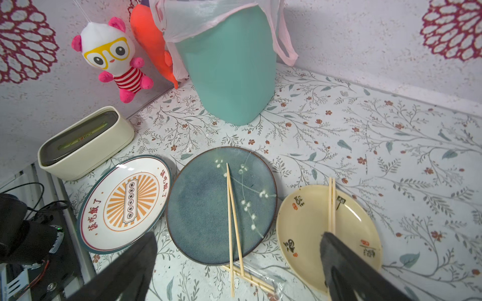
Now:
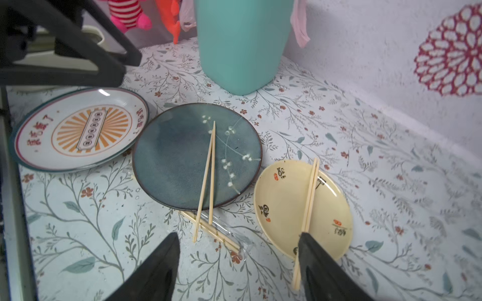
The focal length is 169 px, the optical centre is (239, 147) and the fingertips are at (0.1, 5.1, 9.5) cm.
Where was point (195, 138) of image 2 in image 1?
[214, 185]
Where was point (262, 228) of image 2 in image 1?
[291, 266]
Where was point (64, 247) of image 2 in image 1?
out of view
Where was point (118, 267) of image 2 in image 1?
out of view
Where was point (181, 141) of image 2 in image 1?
[202, 192]
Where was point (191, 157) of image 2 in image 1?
[214, 206]
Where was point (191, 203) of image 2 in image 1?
[223, 256]
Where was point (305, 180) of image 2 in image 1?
[323, 203]
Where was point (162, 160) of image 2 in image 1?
[190, 216]
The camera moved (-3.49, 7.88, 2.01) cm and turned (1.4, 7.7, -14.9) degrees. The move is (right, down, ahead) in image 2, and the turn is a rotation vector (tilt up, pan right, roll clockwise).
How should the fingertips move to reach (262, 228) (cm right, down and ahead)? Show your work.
Match in image 1: (291, 266)
Lens distortion: small
Without the rotation = (291, 266) rotated by (-1.4, -7.7, 14.9) degrees = (236, 276)
Parallax in y = 276 - 228 = 48 px
Pixels from centre = 276 - 147 = 129 px
Depth = (focal length * move down - pixels from centre * move ahead) / parallax = (169 * 7.88 - 129 * 2.01) / 48 = (1331.72 - 259.29) / 48 = 1072.43 / 48 = 22.3 cm
Right of the camera ~ 3.1 cm
Down from the camera ~ 10.0 cm
Offset = (right, down, depth) - fingertips = (3.1, 10.0, 22.3) - (0.1, 5.1, 9.5) = (3.0, 4.9, 12.8) cm
Is that point where the fingertips would close? no
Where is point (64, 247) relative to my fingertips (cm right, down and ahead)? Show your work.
Match in image 1: out of view, so can't triangulate
Estimated depth ~ 20.8 cm
Right of the camera ~ -21.7 cm
Down from the camera ~ 11.6 cm
Offset = (right, down, depth) - fingertips = (-21.7, 11.6, 20.8) - (0.1, 5.1, 9.5) = (-21.8, 6.5, 11.3) cm
Is that point where the fingertips would close? no
